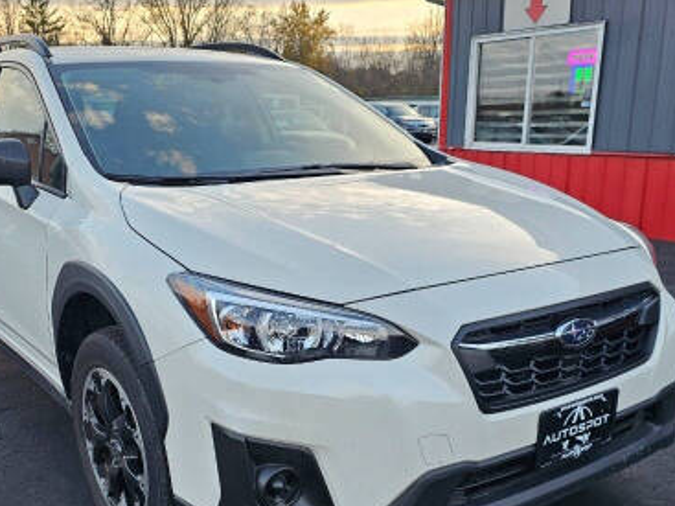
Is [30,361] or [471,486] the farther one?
[30,361]

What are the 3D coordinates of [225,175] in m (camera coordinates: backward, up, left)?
(-2.94, 0.28, 0.42)

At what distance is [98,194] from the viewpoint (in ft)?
8.77

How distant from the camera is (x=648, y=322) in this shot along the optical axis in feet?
8.37

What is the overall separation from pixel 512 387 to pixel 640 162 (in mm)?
7618

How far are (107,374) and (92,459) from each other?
402mm

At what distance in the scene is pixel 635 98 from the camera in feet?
29.7

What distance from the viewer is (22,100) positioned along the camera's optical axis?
345cm

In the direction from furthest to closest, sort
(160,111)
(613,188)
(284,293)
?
1. (613,188)
2. (160,111)
3. (284,293)

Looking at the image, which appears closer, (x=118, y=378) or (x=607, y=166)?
(x=118, y=378)

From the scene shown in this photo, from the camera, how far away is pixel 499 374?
6.90 feet

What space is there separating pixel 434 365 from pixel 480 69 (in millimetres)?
9601

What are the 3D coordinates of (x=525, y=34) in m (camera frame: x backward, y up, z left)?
(-10.27, 2.74, -2.36)

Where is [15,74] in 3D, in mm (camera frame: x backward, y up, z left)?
(-3615, 807, 1467)

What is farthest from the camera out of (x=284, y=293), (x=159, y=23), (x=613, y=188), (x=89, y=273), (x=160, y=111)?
(x=159, y=23)

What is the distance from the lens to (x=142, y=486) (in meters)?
2.49

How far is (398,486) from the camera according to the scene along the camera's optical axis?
1979 millimetres

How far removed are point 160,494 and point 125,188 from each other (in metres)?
1.03

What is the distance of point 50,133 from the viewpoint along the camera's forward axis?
3072 millimetres

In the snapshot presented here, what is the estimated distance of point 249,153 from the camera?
316 cm

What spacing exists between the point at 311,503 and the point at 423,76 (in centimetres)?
5558

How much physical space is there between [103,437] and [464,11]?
31.6 ft

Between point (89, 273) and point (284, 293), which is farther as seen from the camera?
point (89, 273)
